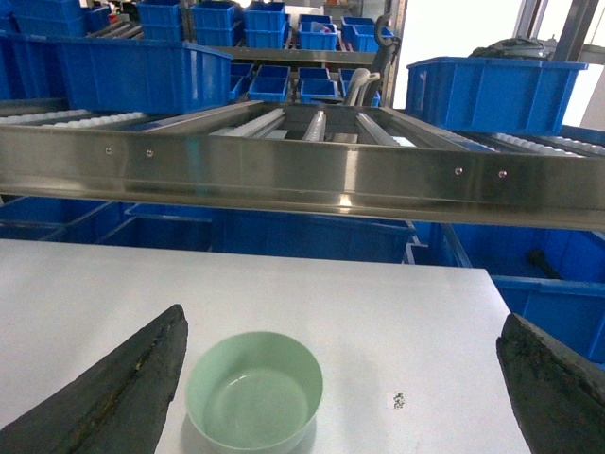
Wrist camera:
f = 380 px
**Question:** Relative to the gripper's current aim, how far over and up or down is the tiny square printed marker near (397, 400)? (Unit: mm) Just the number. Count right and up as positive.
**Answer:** (77, -265)

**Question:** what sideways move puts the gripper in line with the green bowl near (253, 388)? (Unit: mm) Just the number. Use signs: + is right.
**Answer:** -67

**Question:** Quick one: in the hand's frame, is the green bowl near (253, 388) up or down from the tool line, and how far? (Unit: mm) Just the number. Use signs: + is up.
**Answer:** -256

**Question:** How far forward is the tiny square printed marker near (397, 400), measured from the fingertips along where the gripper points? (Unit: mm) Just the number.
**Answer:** 170

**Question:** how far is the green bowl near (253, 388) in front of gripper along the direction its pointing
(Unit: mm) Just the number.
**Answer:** 176

